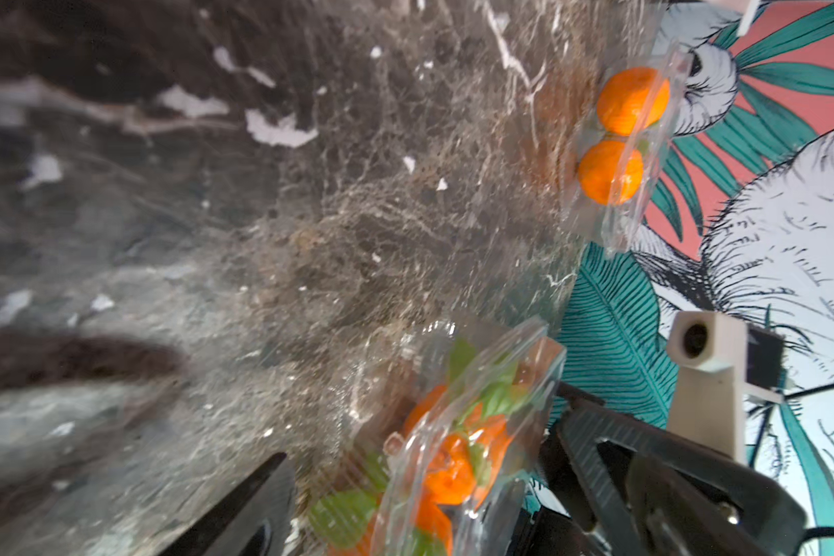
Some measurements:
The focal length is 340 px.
To line the gripper up with the orange at x=597, y=166, it needs to move 14.0 cm to the right.
The axial distance from the jaws to the orange at x=597, y=166 is 29.0 cm.
